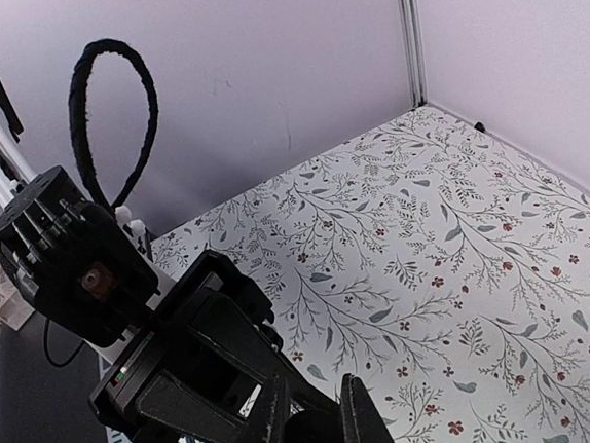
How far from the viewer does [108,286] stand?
9.8cm

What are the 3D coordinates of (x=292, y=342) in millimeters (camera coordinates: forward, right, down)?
(440, -4, 158)

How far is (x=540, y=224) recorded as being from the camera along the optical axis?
0.446 metres

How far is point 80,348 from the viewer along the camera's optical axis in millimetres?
516

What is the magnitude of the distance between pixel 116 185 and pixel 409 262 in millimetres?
570

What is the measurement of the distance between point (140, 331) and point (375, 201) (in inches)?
19.45

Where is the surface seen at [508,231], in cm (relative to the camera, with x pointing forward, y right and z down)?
(45.8, 31.9, 1.7)

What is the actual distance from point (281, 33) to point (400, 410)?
65.4 centimetres

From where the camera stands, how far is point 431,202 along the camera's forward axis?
0.546 m

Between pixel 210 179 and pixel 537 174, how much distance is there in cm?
64.9

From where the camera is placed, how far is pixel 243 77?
63.8 cm

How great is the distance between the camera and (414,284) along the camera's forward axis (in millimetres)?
450

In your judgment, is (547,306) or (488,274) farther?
(488,274)

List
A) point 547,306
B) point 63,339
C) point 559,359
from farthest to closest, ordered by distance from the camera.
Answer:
point 63,339, point 547,306, point 559,359

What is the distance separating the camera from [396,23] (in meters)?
0.687

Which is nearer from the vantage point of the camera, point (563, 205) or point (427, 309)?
point (427, 309)

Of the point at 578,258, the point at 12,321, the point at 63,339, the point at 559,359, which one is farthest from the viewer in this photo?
the point at 12,321

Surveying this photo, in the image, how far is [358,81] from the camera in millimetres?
742

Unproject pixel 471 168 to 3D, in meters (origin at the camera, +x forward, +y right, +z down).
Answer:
(0.577, 0.320, -0.096)

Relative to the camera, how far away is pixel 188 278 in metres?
0.161

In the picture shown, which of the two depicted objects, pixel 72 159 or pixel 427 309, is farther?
pixel 72 159

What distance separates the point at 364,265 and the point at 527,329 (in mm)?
246

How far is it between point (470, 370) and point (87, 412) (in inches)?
21.33
